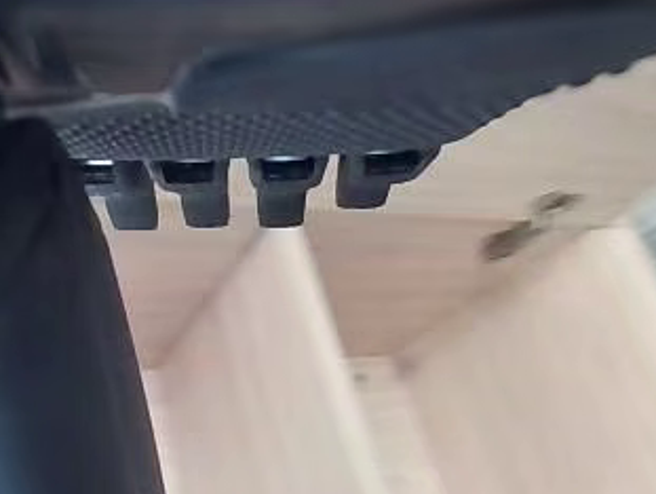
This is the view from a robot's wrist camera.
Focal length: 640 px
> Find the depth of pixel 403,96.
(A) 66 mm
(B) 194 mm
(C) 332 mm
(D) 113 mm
A
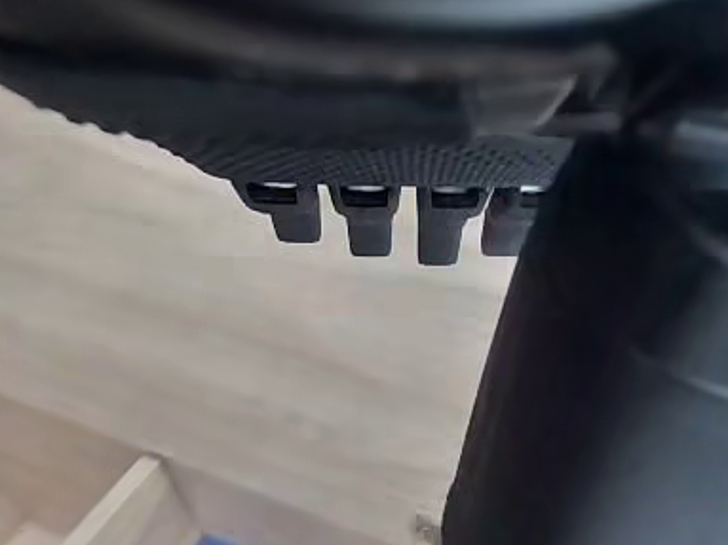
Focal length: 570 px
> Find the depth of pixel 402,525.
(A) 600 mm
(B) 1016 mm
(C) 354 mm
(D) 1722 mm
C
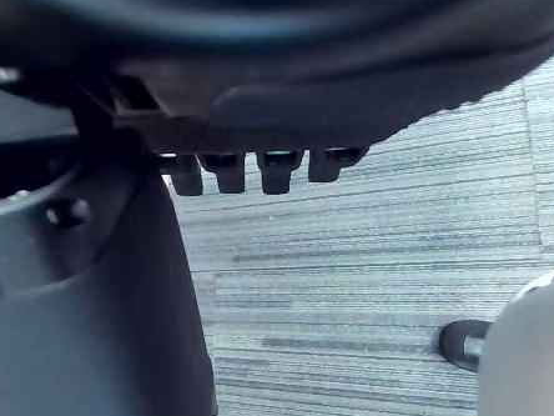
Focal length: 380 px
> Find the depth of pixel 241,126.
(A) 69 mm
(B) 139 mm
A
